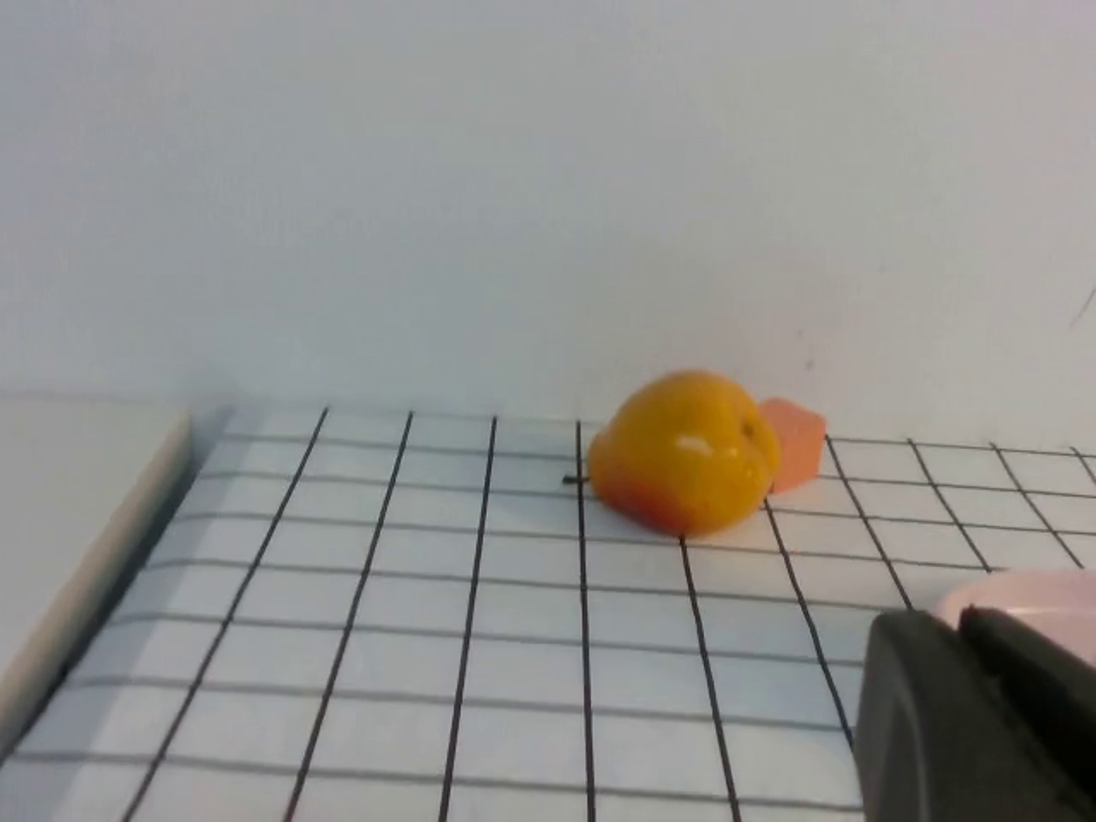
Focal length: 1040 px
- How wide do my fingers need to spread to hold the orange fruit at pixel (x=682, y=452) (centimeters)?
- Just about 7.8 centimeters.
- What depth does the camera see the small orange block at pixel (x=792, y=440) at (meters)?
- Depth: 0.537 meters.
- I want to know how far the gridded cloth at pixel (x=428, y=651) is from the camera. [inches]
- The depth is 16.2 inches.
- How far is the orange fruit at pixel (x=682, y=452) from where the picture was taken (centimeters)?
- 47.1 centimeters or so.
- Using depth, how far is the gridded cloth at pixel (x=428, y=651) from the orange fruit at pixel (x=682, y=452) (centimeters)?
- Around 14.5 centimeters, point to point.
